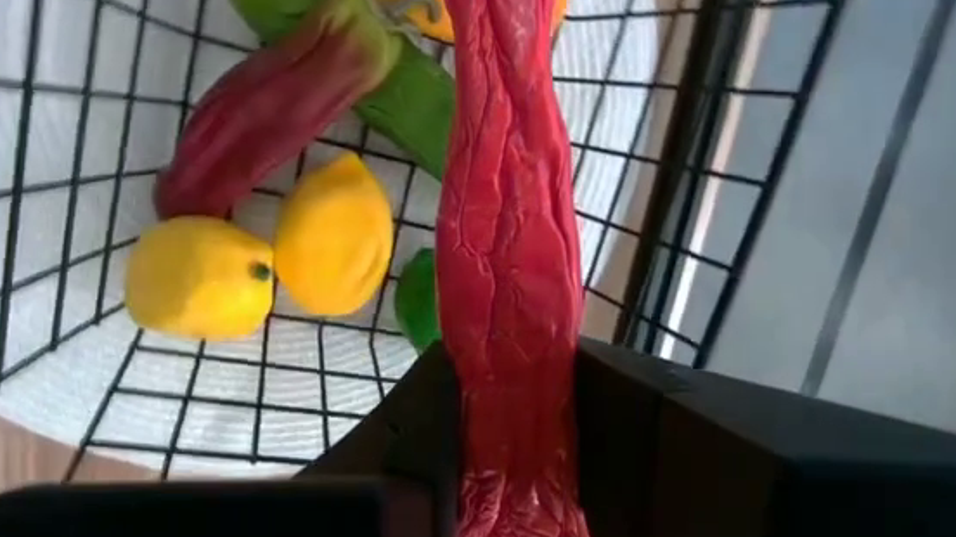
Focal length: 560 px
The dark red pepper at <271, 106> sits 7.7 inches from the camera.
For the dark red pepper at <271, 106>, the width is 1.5 inches.
The physical length of the dark red pepper at <271, 106> comes to roughly 4.4 inches.
From the look of it, the red chilli at <508, 250> is 3.4 inches from the camera.
The vector from the red chilli at <508, 250> to the dark red pepper at <271, 106> has a length of 5.6 inches.
